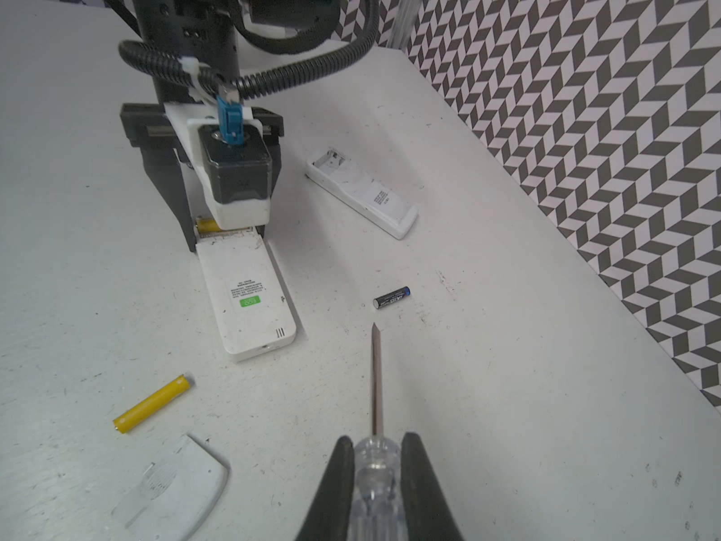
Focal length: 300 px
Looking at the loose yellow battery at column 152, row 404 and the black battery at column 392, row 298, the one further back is the black battery.
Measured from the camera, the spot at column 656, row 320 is 424 millimeters away.
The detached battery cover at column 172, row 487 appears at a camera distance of 179 millimeters.
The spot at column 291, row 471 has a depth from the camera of 205 millimeters.
